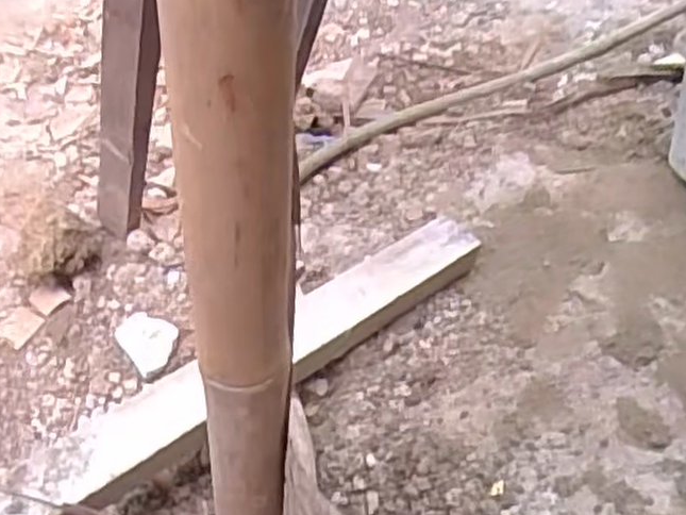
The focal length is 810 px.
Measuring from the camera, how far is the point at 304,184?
114.1cm

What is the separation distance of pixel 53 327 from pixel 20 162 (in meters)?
0.34

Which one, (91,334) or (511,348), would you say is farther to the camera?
(91,334)

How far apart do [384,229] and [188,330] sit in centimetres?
27.6

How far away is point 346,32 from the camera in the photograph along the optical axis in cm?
143.1

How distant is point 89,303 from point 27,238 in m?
0.12

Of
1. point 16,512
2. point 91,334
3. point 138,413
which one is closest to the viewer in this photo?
point 16,512

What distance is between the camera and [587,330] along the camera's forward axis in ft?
2.95

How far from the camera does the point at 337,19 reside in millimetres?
1440

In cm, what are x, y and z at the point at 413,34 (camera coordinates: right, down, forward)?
(11.8, -38.0, 138.7)

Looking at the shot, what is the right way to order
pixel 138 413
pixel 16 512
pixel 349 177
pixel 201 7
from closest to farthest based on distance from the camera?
pixel 201 7 → pixel 16 512 → pixel 138 413 → pixel 349 177

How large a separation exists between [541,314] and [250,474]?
463mm

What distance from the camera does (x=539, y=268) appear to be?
38.62 inches

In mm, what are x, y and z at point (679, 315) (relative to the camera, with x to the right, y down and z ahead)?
(358, 61, 901)

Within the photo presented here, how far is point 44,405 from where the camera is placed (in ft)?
3.10

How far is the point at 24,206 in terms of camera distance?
113.1 centimetres

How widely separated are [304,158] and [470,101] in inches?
11.01

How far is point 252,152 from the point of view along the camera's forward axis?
0.37 meters

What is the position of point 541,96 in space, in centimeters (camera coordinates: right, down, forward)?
(30.1, -24.6, 125.4)

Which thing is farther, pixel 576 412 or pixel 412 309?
pixel 412 309

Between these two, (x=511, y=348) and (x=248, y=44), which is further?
(x=511, y=348)

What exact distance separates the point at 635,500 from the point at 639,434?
0.222 ft

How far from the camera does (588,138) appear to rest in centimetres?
119.0
